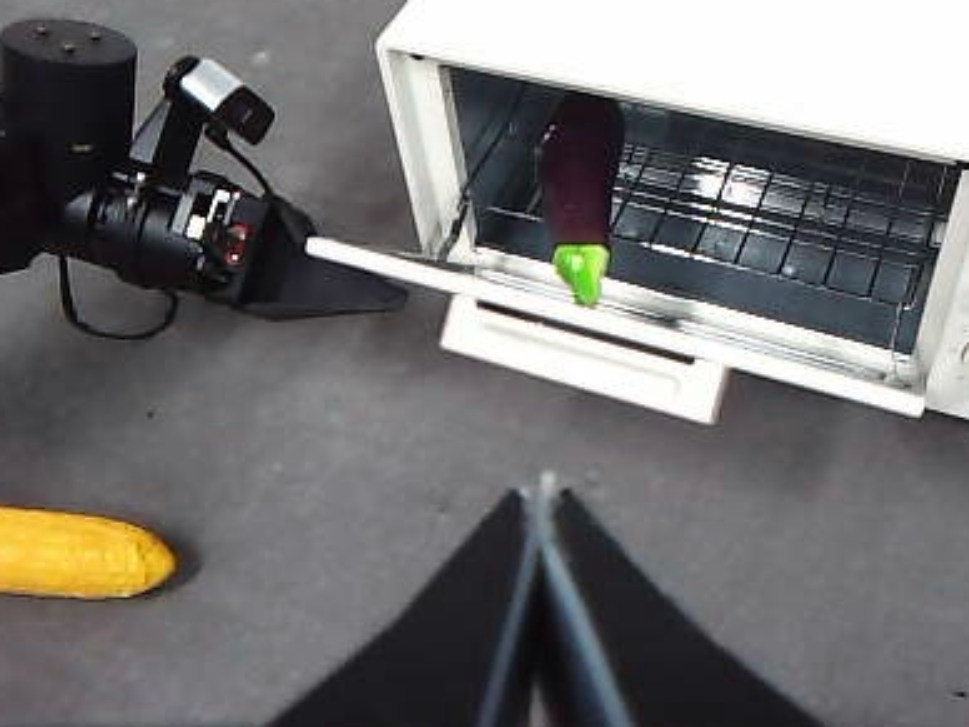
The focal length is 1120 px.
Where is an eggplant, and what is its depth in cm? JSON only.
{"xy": [578, 166], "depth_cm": 60.5}
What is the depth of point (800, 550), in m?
0.58
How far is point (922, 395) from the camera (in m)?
0.59
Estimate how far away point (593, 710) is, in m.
0.09
